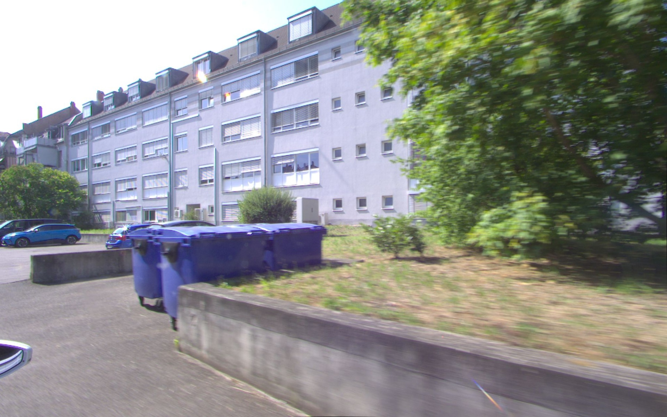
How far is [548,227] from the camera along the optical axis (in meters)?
3.54

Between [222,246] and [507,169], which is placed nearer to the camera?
[222,246]

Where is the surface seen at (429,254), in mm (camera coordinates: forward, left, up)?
(6592, -1845, -742)

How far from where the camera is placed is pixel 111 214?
36759 millimetres

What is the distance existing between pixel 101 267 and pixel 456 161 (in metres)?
9.40

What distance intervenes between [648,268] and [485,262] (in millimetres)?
2038

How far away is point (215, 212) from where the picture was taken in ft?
90.5

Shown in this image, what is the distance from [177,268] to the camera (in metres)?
4.23

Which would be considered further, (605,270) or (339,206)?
(339,206)

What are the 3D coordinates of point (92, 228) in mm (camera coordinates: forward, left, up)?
(31564, 22295, -1243)

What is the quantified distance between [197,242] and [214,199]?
2494 cm

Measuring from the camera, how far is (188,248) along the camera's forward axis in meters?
4.12

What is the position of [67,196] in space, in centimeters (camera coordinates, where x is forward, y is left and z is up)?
(3502, 2736, 179)

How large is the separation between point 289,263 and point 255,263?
0.73 m

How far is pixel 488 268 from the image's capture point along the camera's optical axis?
15.9 feet

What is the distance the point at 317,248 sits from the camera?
5.73 metres

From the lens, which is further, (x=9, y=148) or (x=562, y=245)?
(x=9, y=148)

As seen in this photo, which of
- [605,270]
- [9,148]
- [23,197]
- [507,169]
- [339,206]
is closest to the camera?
[605,270]

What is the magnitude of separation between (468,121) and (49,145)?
177ft

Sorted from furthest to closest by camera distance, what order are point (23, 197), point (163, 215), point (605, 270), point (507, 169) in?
point (23, 197) > point (163, 215) > point (507, 169) > point (605, 270)

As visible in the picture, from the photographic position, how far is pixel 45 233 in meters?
23.8

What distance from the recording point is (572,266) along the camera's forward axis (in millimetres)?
4848

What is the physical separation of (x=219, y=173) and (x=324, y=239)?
23.6 meters
